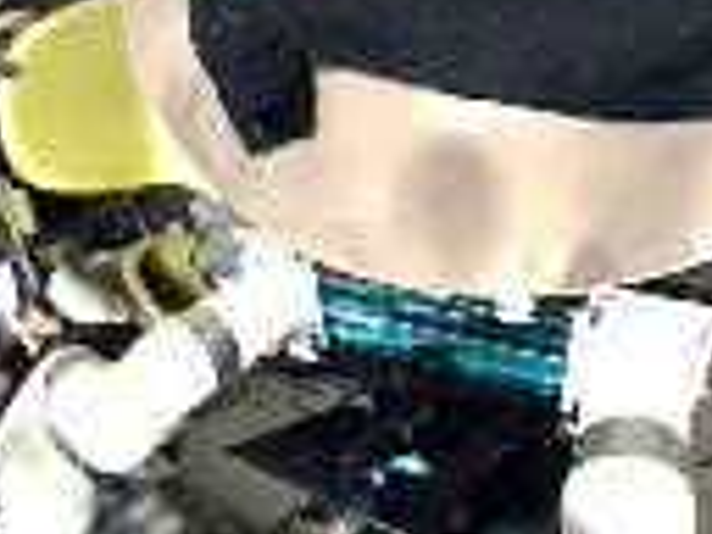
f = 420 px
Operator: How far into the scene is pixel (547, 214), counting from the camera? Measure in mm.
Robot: 294mm.
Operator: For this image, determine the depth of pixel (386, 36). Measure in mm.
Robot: About 319mm from the camera.
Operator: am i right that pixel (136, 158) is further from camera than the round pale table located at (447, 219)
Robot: yep
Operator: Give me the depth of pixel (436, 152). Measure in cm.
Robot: About 33.3cm.
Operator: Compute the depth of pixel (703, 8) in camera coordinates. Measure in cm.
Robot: It's about 17.8cm away.
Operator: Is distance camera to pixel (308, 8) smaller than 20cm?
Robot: nope
